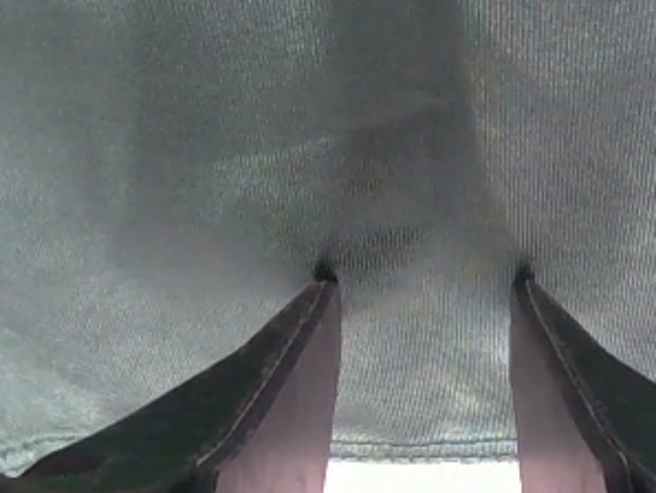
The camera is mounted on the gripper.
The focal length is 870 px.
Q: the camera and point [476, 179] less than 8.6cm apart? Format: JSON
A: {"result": false}
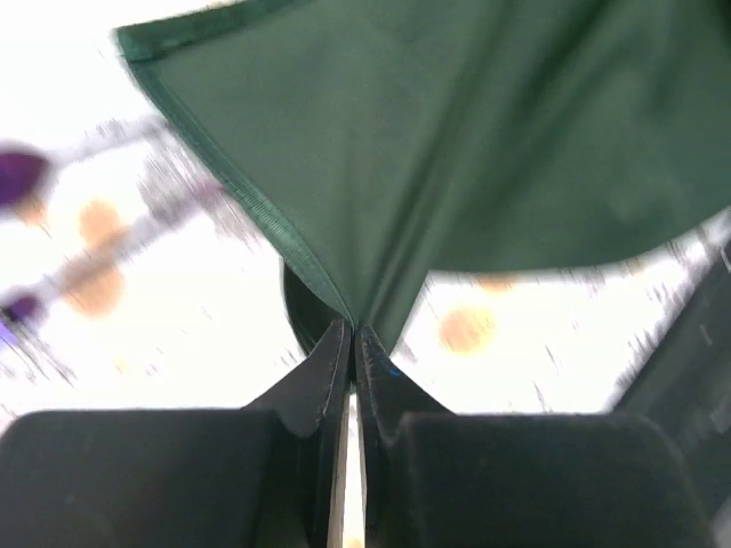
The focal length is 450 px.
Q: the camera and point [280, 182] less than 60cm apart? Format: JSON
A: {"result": true}
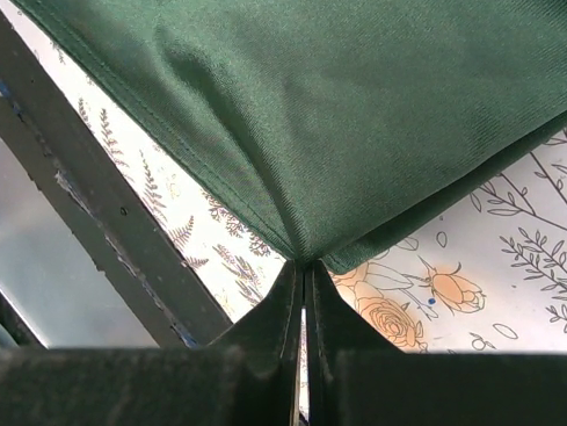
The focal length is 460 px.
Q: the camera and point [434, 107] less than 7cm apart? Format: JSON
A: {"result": false}
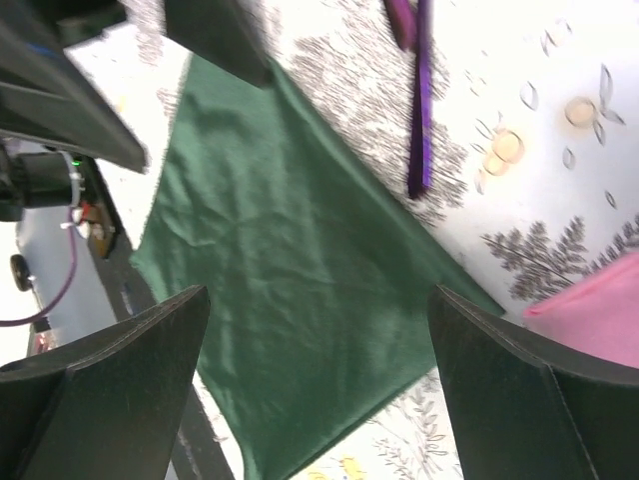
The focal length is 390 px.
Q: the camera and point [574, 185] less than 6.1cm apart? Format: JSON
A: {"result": false}
